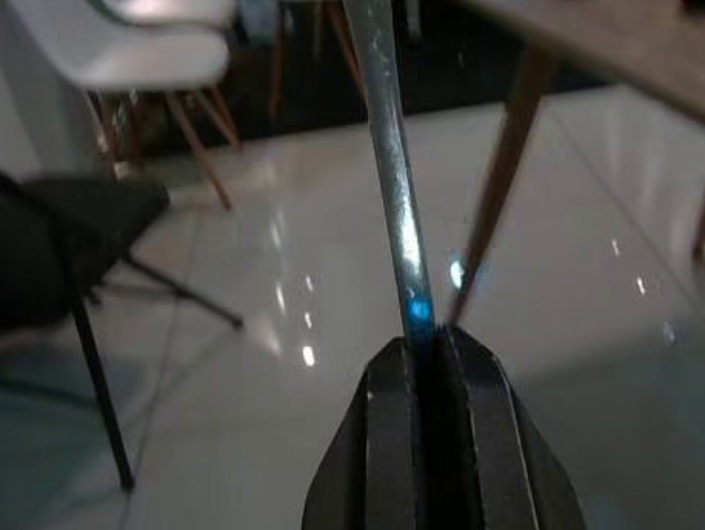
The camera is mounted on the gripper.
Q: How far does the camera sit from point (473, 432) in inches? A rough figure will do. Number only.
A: 3
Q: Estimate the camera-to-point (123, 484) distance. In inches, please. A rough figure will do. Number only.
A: 38
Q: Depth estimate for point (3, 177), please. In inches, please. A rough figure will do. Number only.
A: 29
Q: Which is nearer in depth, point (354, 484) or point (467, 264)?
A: point (354, 484)
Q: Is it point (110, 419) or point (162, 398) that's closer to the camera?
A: point (110, 419)
